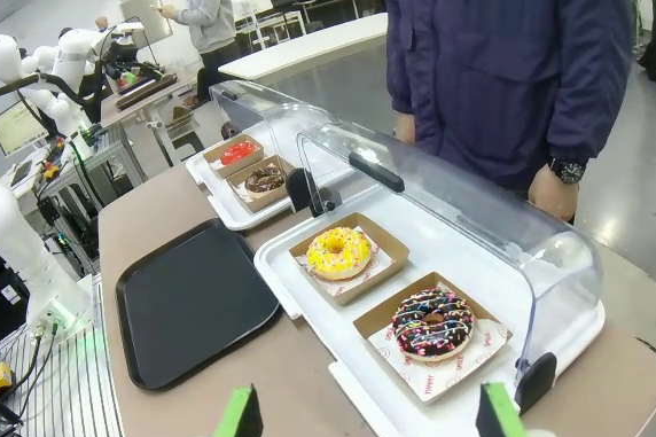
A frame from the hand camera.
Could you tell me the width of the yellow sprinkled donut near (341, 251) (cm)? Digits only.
9.5
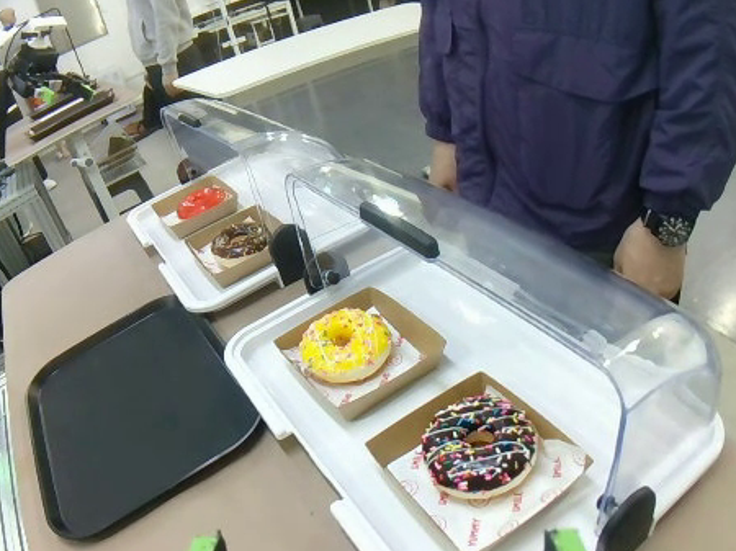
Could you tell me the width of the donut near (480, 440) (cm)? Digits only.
8.8
